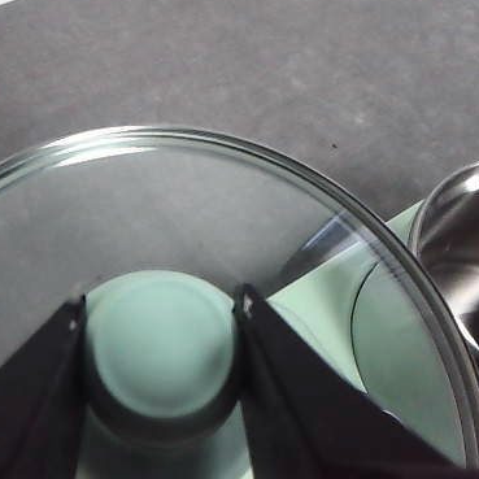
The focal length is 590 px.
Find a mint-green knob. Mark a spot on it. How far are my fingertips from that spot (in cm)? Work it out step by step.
Where the fingertips would meet: pixel (166, 309), depth ~ 12.3 cm
Mint-green knob: pixel (161, 382), depth ~ 10.0 cm
Ahead = object depth - fingertip depth = 10.0 - 12.3 = -2.3 cm
Right of the fingertips ~ -0.1 cm
Down from the fingertips ~ 0.7 cm
Straight-line distance = sqrt(ahead**2 + right**2 + down**2) = sqrt((-2.3)**2 + (-0.1)**2 + 0.7**2) = 2.4 cm
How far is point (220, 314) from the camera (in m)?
0.11
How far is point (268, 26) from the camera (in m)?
0.56
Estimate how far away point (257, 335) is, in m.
0.10
